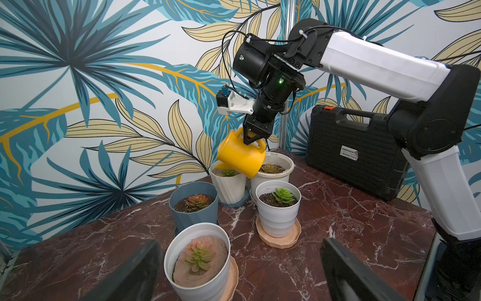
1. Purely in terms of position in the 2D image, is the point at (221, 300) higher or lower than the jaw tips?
lower
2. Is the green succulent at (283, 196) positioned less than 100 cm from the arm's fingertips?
yep
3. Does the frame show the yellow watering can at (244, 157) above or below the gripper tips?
above
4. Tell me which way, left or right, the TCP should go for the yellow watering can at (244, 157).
right
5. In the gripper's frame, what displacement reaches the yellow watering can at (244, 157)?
right 1.2 cm, then down 13.8 cm, then forward 34.2 cm
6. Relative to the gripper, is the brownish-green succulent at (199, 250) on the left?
yep
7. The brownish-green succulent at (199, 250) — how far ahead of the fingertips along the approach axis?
15.8 cm
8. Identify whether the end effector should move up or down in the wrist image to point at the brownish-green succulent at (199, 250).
down
